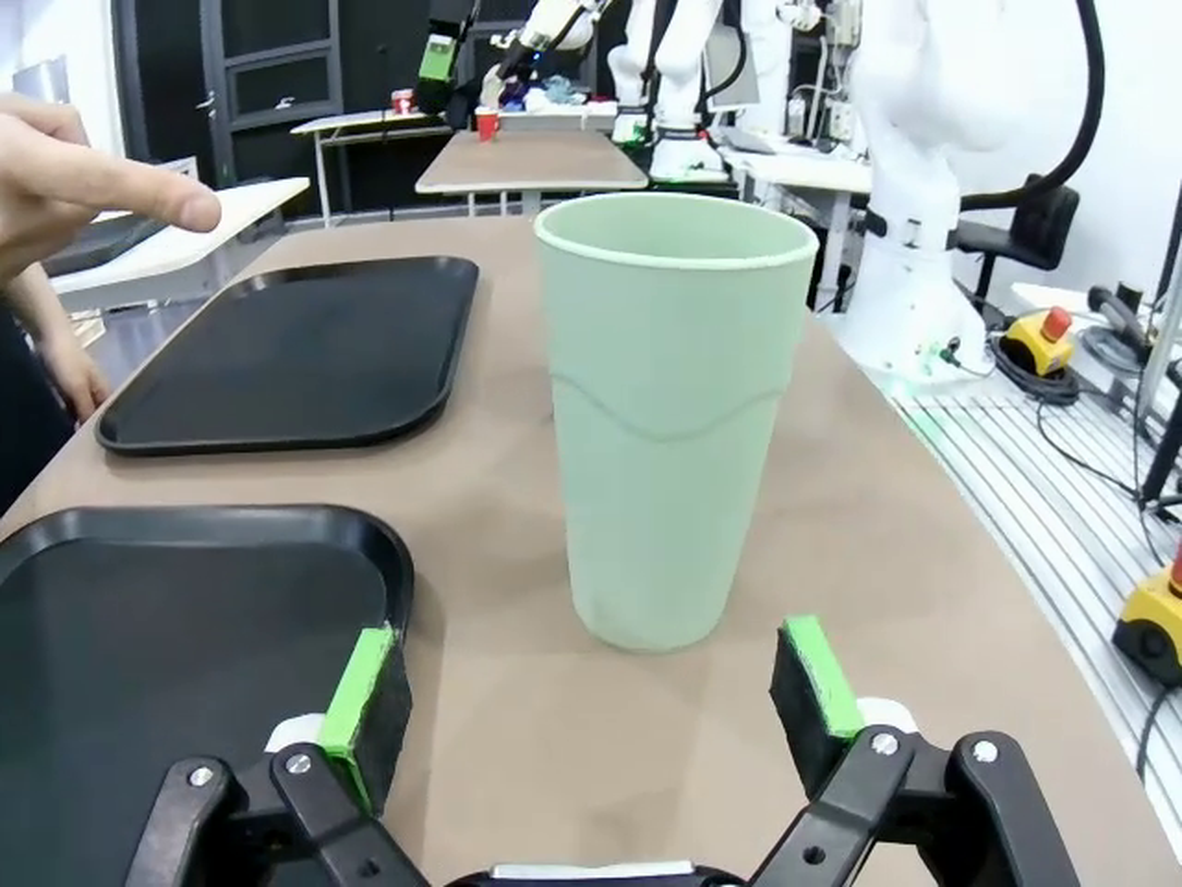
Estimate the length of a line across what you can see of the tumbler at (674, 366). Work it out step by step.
Real size: about 17.7 cm
Edge pixels: (674, 193), (674, 649)
Size in pixels = 649 - 193 = 456 px
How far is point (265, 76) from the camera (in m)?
3.850
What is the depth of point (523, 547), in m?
0.314
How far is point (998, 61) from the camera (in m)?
0.517
